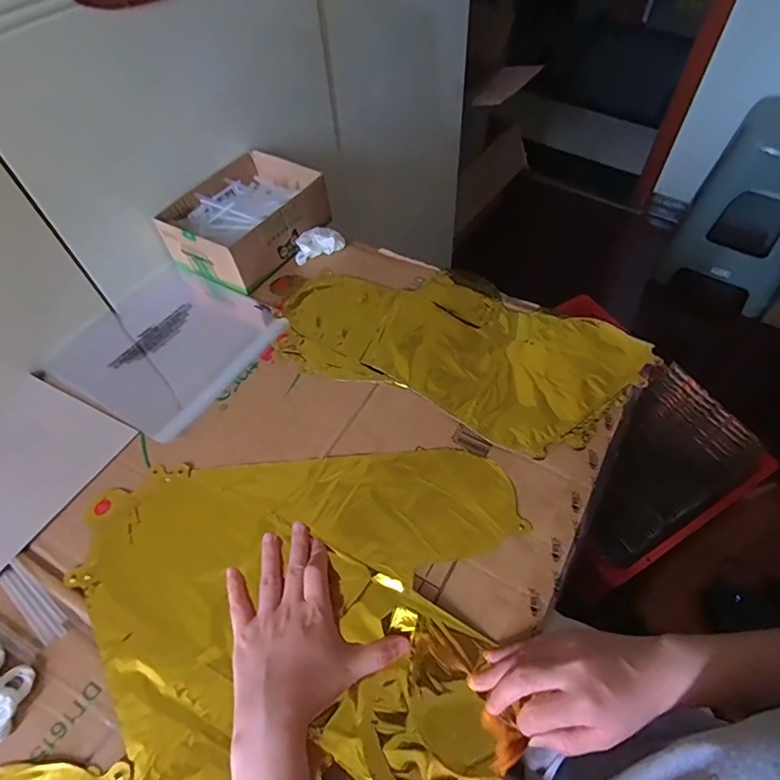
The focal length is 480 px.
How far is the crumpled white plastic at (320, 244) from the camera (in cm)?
63.6
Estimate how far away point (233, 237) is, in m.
0.592
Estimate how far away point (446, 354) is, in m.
0.540
